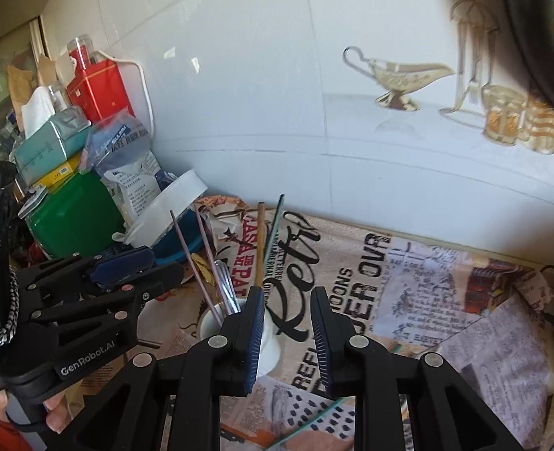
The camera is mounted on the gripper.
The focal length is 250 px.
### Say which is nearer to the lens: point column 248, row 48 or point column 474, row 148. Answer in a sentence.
It looks like point column 474, row 148 is nearer.

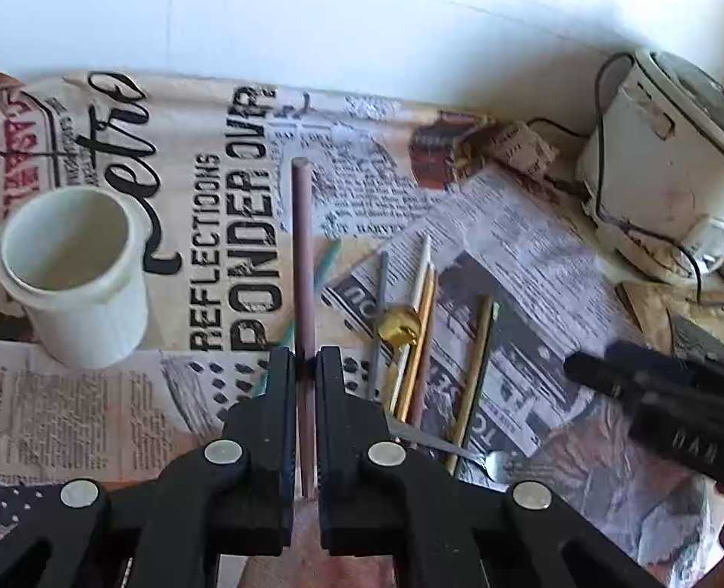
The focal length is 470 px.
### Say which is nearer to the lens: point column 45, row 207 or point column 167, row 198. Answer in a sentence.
It looks like point column 45, row 207 is nearer.

